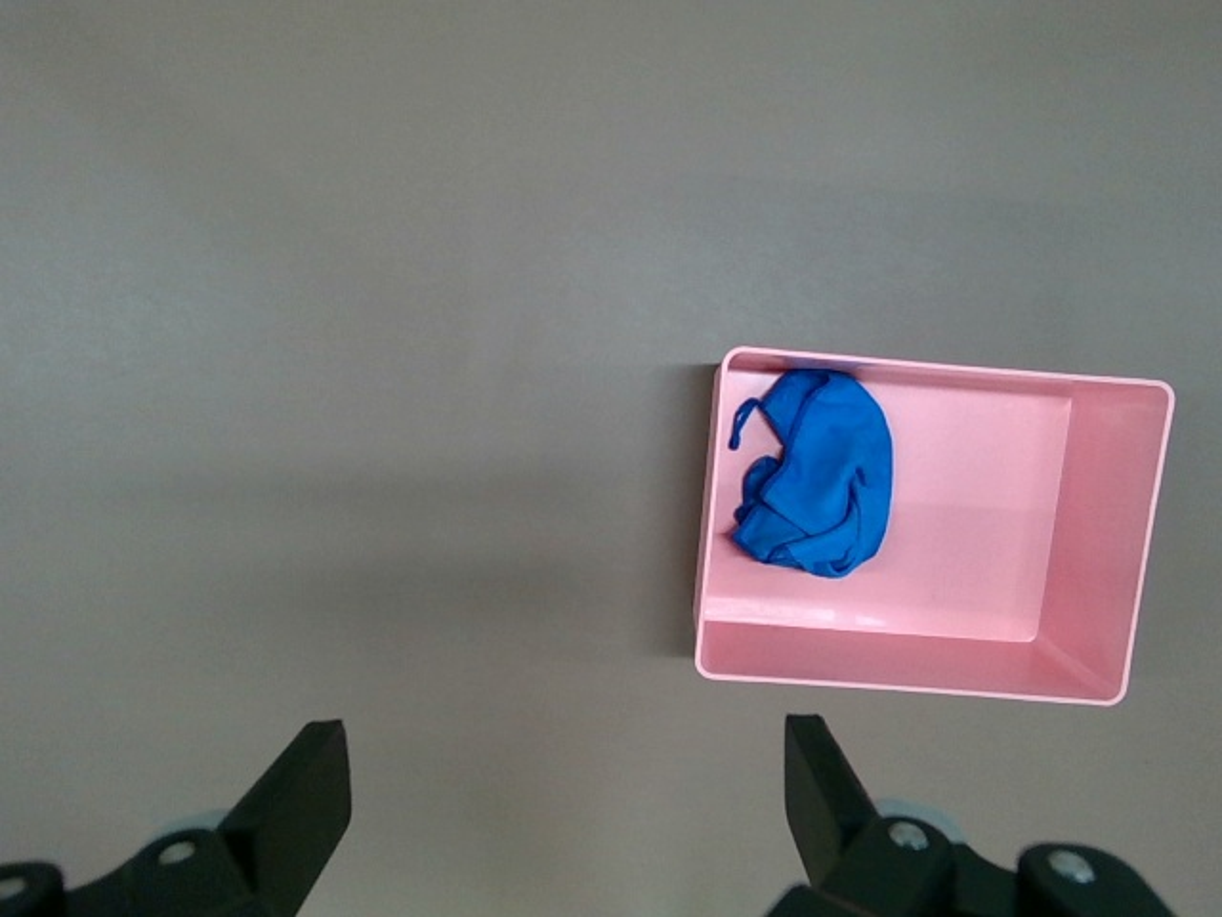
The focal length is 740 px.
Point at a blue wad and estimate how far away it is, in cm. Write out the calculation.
Position in the image: (818, 472)
Opposite edges: (747, 473), (892, 473)
Apparent size = 892 - 747 = 145 px
Physical size: about 11.6 cm
Distance = focal length * physical size / apparent size = 740 * 11.6 / 145 = 59.2 cm
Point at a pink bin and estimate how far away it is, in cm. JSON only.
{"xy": [1108, 537], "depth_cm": 56.9}
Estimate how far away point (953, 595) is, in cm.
64.0
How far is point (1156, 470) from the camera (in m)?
0.527
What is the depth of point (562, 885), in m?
0.681
